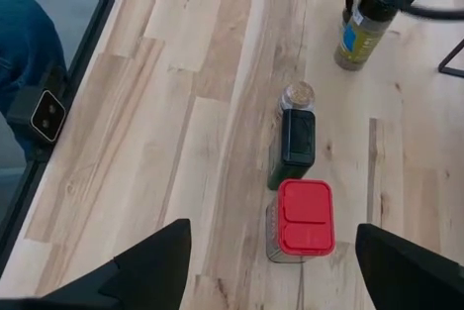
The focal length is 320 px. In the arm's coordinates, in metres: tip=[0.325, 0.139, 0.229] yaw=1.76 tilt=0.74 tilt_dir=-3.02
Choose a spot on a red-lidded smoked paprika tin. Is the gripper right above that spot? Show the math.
Red-lidded smoked paprika tin: pixel (300, 224)
Where the gripper would land: (241, 282)
Error right in the image ≈ 0.046 m
Error up in the image ≈ 0.042 m
Image right, in the arm's axes = (cos(yaw), sin(yaw)) = (cos(1.76), sin(1.76)) = (-0.188, 0.982)
Image up, in the arm's axes = (-sin(yaw), cos(yaw)) = (-0.982, -0.188)
Move = error right · image right + error up · image up = 0.046 · (-0.188, 0.982) + 0.042 · (-0.982, -0.188) = (-0.050, 0.037) m
Goal = tip + move = (0.325, 0.139) + (-0.050, 0.037) = (0.275, 0.176) m
Distance to move = √((-0.050)² + 0.037²) = 0.062 m
Lined up (within 0.02 m)? 0.062 ≥ 0.02, so no
